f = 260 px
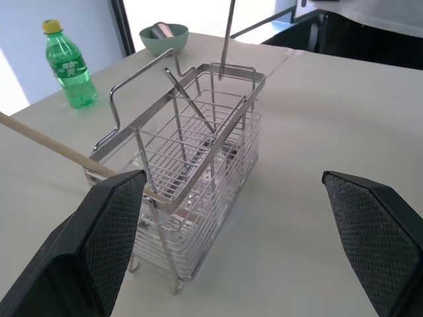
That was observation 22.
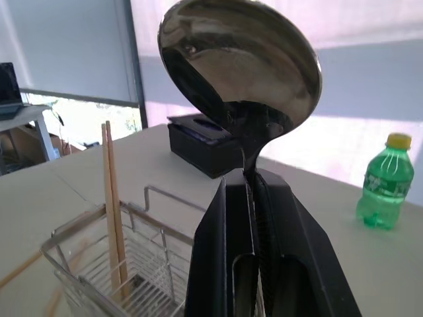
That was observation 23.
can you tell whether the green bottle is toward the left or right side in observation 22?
left
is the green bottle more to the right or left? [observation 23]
right
